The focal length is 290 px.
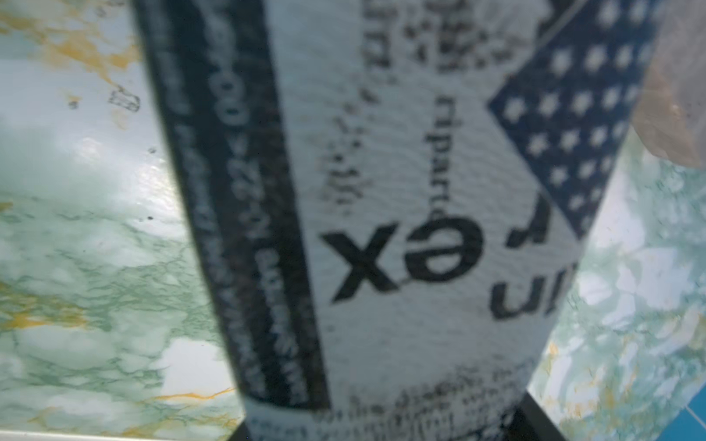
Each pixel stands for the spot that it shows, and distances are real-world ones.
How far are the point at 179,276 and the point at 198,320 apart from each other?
1.01 inches

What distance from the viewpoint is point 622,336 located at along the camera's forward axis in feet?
0.923

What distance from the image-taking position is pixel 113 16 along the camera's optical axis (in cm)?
10.8

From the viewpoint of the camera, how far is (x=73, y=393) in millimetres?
164

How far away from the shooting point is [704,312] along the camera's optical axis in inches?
12.37

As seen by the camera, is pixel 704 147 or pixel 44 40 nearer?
pixel 44 40

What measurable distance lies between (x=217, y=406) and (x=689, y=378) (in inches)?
24.30

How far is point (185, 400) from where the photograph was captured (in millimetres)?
180

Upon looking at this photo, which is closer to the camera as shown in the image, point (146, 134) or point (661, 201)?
point (146, 134)

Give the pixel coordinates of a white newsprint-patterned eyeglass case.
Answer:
(411, 188)

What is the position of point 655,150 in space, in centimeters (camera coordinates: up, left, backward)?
(4.6, -21.1, -17.7)

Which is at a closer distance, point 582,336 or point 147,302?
point 147,302

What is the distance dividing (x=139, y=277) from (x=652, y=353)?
504mm

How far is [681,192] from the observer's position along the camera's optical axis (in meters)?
0.216

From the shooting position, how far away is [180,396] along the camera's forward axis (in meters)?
0.178

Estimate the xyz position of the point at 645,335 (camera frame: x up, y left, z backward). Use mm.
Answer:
(-123, -330, -295)

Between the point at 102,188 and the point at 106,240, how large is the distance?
2.2 cm

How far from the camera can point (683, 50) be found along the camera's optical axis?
0.120 metres
